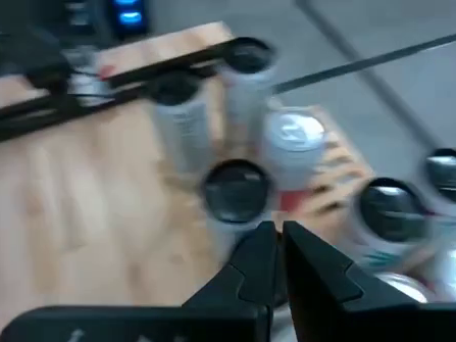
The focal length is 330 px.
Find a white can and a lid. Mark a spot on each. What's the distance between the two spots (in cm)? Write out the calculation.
White can: at (385, 231), depth ≈ 23.2 cm
Lid: at (236, 188), depth ≈ 24.3 cm
Offset across the image ≈ 10.9 cm
Depth offset = 24.3 − 23.2 = 1.1 cm
Distance = √(offset across the image² + depth offset²) = √(10.9² + 1.1²) = 11.0 cm
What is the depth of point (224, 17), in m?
2.276
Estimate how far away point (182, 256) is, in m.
0.543
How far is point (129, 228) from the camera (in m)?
0.564
